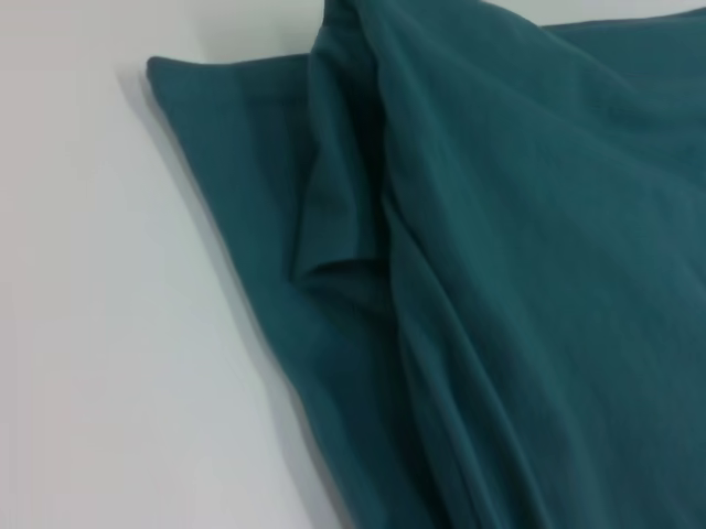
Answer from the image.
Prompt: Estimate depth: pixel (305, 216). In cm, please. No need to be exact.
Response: 27 cm

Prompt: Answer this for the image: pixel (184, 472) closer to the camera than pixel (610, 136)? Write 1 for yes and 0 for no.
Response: 1

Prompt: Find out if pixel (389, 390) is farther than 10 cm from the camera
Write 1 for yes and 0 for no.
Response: 1

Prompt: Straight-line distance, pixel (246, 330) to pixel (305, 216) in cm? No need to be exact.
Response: 5 cm

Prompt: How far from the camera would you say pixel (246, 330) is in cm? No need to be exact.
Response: 24 cm

